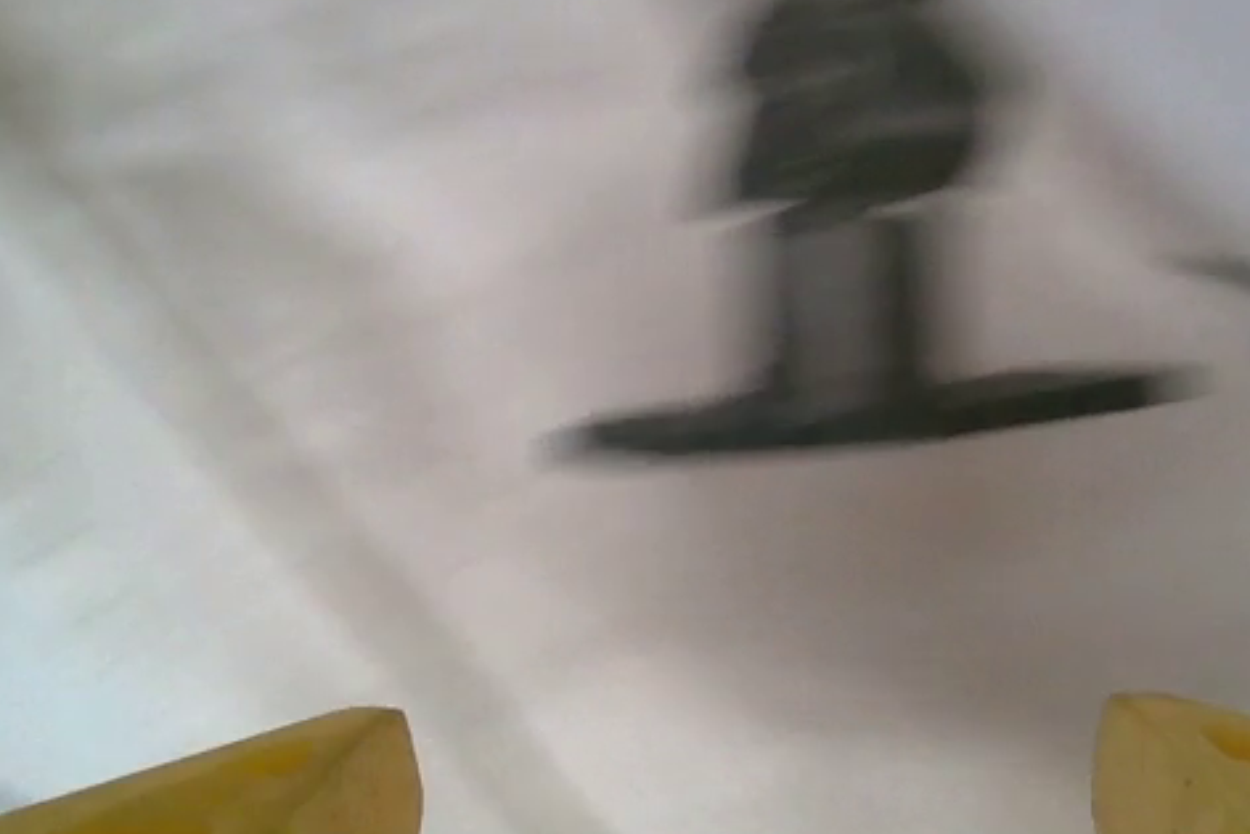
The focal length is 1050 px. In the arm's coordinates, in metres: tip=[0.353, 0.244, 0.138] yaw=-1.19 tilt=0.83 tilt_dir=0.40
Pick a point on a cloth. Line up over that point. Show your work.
Cloth: pixel (282, 255)
Where the gripper would land: (770, 765)
Gap right in the image ≈ -0.114 m
Gap up in the image ≈ 0.116 m
Image right, in the arm's axes = (cos(yaw), sin(yaw)) = (cos(-1.19), sin(-1.19)) = (0.372, -0.928)
Image up, in the arm's axes = (-sin(yaw), cos(yaw)) = (0.928, 0.372)
Move = gap right × image right + gap up × image up = -0.114 × (0.372, -0.928) + 0.116 × (0.928, 0.372) = (0.065, 0.149) m
Goal = tip + move = (0.353, 0.244) + (0.065, 0.149) = (0.418, 0.393) m
Distance to move = √(0.065² + 0.149²) = 0.163 m
Lined up to begin with (within 0.02 m)? 0.163 ≥ 0.02, so no
